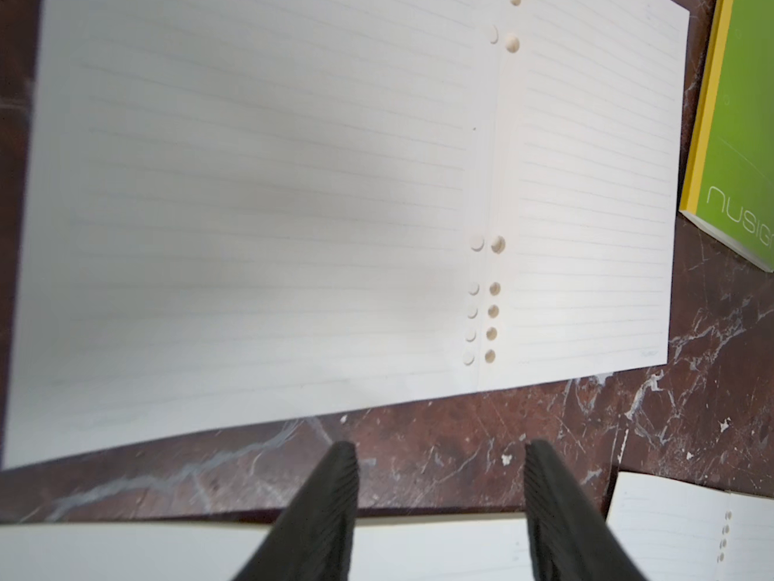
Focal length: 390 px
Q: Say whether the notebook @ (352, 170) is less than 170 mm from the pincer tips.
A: yes
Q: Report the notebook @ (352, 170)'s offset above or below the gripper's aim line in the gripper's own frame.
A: up by 44 mm
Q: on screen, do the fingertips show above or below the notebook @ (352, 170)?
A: below
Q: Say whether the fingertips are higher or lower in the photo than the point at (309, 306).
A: lower
